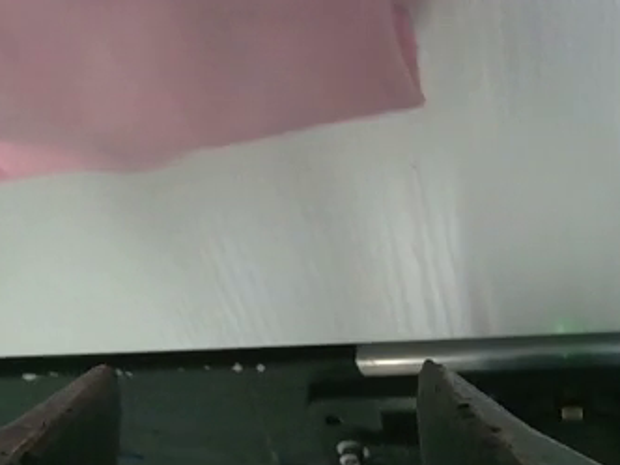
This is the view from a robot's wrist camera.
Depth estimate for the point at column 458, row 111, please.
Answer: Approximately 19.7 cm
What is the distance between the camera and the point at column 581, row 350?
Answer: Approximately 25.4 cm
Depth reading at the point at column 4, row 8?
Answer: Approximately 19.3 cm
